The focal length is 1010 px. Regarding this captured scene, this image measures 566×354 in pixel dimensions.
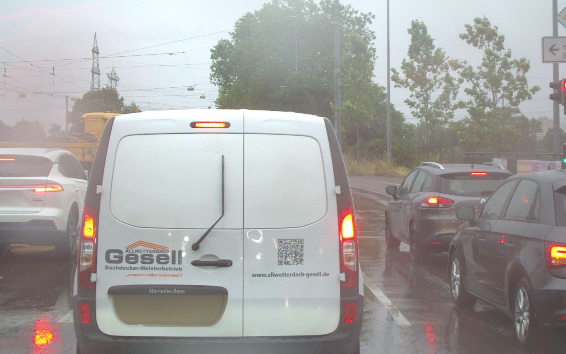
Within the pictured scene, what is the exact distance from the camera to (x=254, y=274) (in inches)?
227

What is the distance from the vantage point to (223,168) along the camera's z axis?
5.80 m

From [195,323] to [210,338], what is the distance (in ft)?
0.39

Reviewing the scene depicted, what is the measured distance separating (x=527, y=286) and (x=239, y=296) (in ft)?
10.5

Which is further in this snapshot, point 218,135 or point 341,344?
point 218,135

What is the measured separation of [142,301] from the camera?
574 cm

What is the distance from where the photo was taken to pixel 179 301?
5764mm

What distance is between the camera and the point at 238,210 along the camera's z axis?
5772mm

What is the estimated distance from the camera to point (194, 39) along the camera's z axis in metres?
5.73

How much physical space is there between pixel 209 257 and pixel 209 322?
366 mm

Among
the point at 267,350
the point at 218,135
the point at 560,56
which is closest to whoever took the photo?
the point at 267,350

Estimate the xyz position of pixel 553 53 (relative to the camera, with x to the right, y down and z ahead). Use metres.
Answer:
(6.17, -2.70, 22.94)

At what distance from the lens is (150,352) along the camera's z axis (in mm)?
5695

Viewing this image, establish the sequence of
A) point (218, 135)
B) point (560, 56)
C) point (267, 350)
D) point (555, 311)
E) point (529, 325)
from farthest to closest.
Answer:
point (560, 56)
point (529, 325)
point (555, 311)
point (218, 135)
point (267, 350)

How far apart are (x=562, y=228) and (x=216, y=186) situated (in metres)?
2.89

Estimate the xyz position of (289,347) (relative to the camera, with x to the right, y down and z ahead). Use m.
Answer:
(0.05, 0.98, 5.72)

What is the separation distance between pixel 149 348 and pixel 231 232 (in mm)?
800

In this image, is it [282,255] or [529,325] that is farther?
[529,325]

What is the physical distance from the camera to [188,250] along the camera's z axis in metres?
5.76

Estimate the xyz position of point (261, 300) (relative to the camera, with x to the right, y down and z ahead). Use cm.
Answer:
(-11, 72, 577)

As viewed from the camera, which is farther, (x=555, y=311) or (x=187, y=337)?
(x=555, y=311)

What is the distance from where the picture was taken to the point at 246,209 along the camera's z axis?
5.80 metres

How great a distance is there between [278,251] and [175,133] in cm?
90
